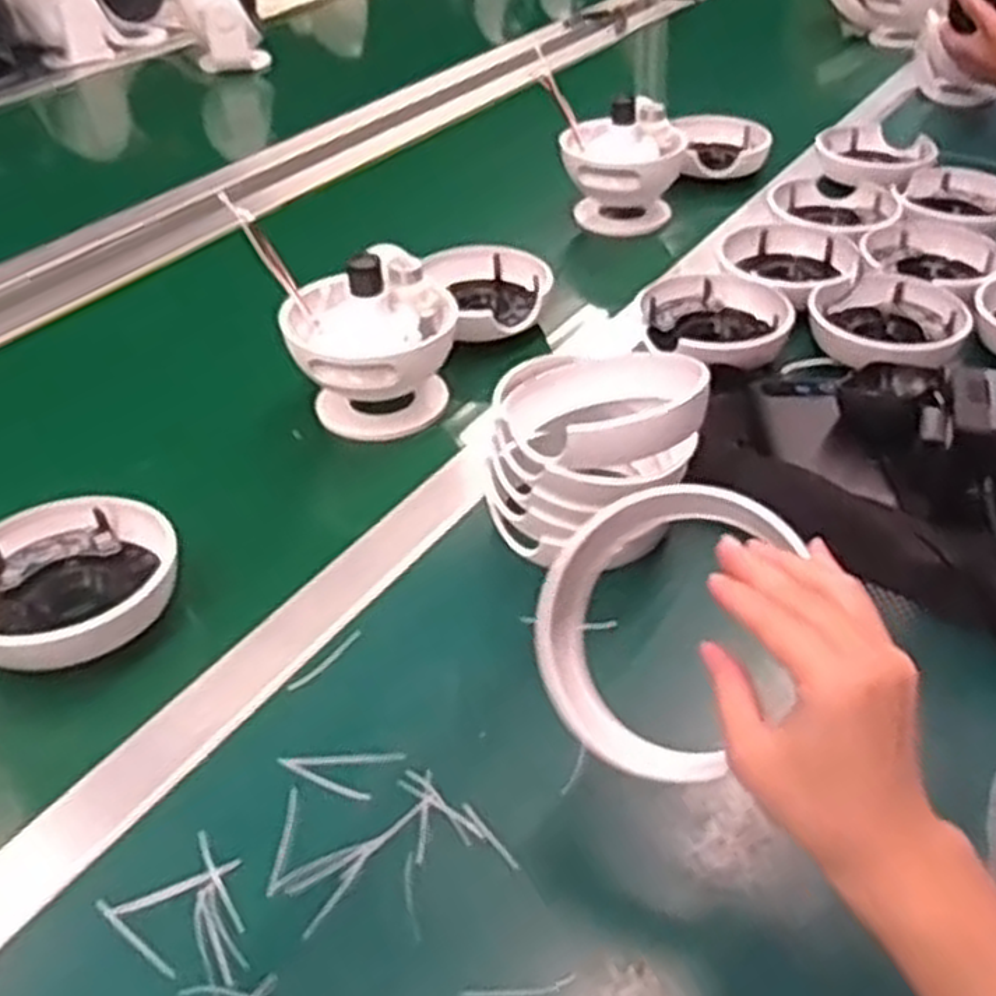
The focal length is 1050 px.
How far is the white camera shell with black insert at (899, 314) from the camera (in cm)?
80.5
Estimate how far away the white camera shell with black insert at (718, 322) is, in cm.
80.0
